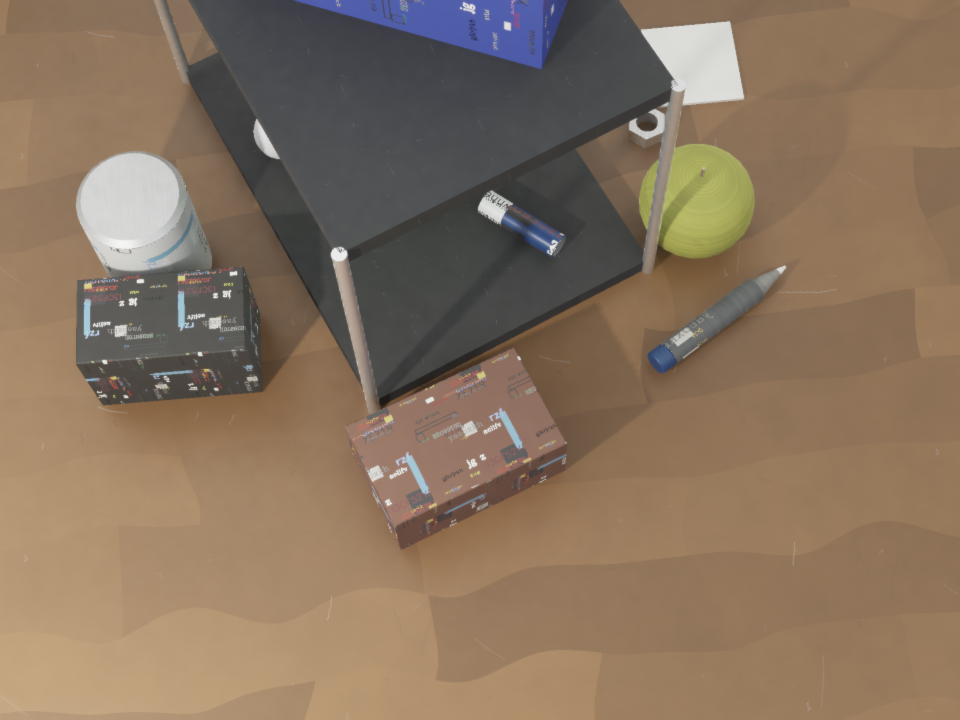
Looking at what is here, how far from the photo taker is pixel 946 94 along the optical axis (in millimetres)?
1238

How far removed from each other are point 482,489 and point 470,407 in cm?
5.5

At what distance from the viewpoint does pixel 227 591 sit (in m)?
1.102

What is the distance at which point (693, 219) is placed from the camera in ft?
3.705

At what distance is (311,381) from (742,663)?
355 mm

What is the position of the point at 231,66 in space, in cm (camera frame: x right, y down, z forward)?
(-14.7, -17.4, 96.9)

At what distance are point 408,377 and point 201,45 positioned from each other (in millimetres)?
330

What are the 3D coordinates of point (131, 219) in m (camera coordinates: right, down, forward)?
(-0.232, -0.093, 1.088)

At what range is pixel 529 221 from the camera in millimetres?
1167

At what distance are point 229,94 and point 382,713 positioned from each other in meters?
0.478

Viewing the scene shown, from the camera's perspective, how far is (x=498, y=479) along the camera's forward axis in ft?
3.526

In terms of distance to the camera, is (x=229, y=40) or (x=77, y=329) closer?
(x=229, y=40)

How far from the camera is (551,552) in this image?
1.108 meters

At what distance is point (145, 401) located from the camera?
1154 mm

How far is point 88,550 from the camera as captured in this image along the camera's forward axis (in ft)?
3.659

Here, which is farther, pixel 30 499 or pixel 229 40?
pixel 30 499

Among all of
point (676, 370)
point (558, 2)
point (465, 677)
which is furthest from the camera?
point (676, 370)
